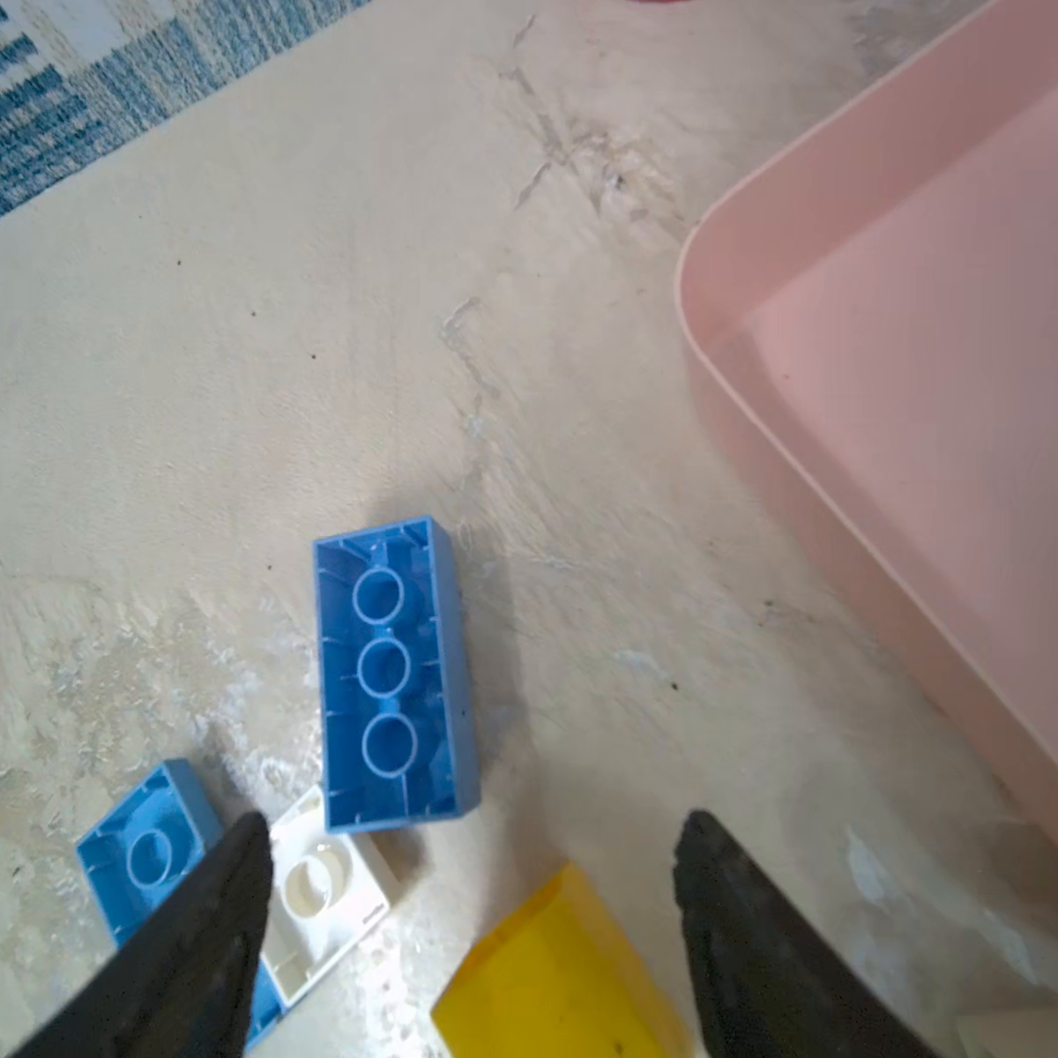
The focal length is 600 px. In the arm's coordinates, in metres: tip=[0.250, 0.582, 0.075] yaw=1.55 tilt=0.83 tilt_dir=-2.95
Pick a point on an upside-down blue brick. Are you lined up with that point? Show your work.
Upside-down blue brick: pixel (394, 673)
Spot straight below the gripper: (517, 824)
Error right in the picture ≈ -0.028 m
Error up in the picture ≈ 0.032 m
Picture right, in the arm's axes = (cos(yaw), sin(yaw)) = (cos(1.55), sin(1.55)) = (0.021, 1.000)
Picture up, in the arm's axes = (-sin(yaw), cos(yaw)) = (-1.000, 0.021)
Move = error right · picture right + error up · picture up = -0.028 · (0.021, 1.000) + 0.032 · (-1.000, 0.021) = (-0.033, -0.027) m
Target = tip + move = (0.250, 0.582) + (-0.033, -0.027) = (0.217, 0.555) m
Distance to move = √((-0.033)² + (-0.027)²) = 0.043 m
Lined up (within 0.02 m)? 0.043 ≥ 0.02, so no
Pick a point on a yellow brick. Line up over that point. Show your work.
Yellow brick: pixel (553, 971)
Spot straight below the gripper: (517, 824)
Error right in the picture ≈ 0.010 m
Error up in the picture ≈ -0.020 m
Picture right, in the arm's axes = (cos(yaw), sin(yaw)) = (cos(1.55), sin(1.55)) = (0.021, 1.000)
Picture up, in the arm's axes = (-sin(yaw), cos(yaw)) = (-1.000, 0.021)
Move = error right · picture right + error up · picture up = 0.010 · (0.021, 1.000) + (-0.020) · (-1.000, 0.021) = (0.020, 0.010) m
Target = tip + move = (0.250, 0.582) + (0.020, 0.010) = (0.270, 0.592) m
Distance to move = √(0.020² + 0.010²) = 0.022 m
Lined up already (within 0.02 m)? 0.022 ≥ 0.02, so no
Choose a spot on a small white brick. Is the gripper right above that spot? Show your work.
Small white brick: pixel (319, 893)
Spot straight below the gripper: (517, 824)
Error right in the picture ≈ -0.046 m
Error up in the picture ≈ -0.014 m
Picture right, in the arm's axes = (cos(yaw), sin(yaw)) = (cos(1.55), sin(1.55)) = (0.021, 1.000)
Picture up, in the arm's axes = (-sin(yaw), cos(yaw)) = (-1.000, 0.021)
Move = error right · picture right + error up · picture up = -0.046 · (0.021, 1.000) + (-0.014) · (-1.000, 0.021) = (0.013, -0.046) m
Target = tip + move = (0.250, 0.582) + (0.013, -0.046) = (0.263, 0.536) m
Distance to move = √(0.013² + (-0.046)²) = 0.048 m
Lined up (within 0.02 m)? 0.048 ≥ 0.02, so no
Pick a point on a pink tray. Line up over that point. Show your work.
Pink tray: pixel (1011, 459)
Spot straight below the gripper: (517, 824)
Error right in the picture ≈ 0.118 m
Error up in the picture ≈ 0.074 m
Picture right, in the arm's axes = (cos(yaw), sin(yaw)) = (cos(1.55), sin(1.55)) = (0.021, 1.000)
Picture up, in the arm's axes = (-sin(yaw), cos(yaw)) = (-1.000, 0.021)
Move = error right · picture right + error up · picture up = 0.118 · (0.021, 1.000) + 0.074 · (-1.000, 0.021) = (-0.072, 0.120) m
Target = tip + move = (0.250, 0.582) + (-0.072, 0.120) = (0.178, 0.702) m
Distance to move = √((-0.072)² + 0.120²) = 0.140 m
Lined up already (within 0.02 m)? 0.140 ≥ 0.02, so no
